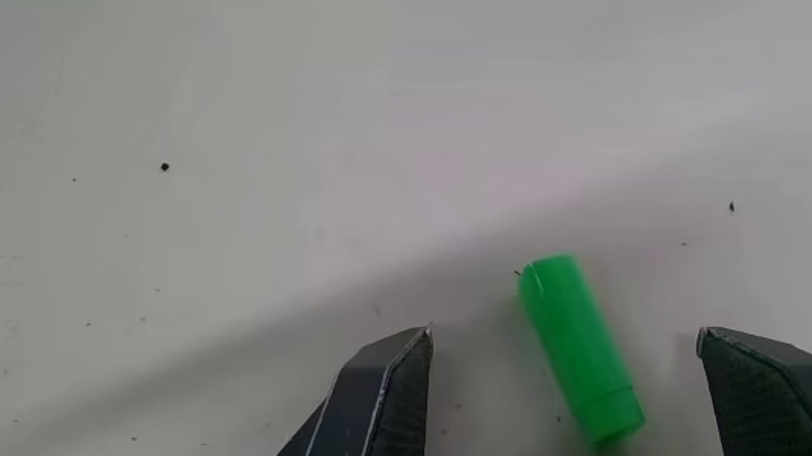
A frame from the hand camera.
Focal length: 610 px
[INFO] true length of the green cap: 36 millimeters.
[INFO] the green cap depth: 103 millimeters.
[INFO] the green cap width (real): 12 millimeters.
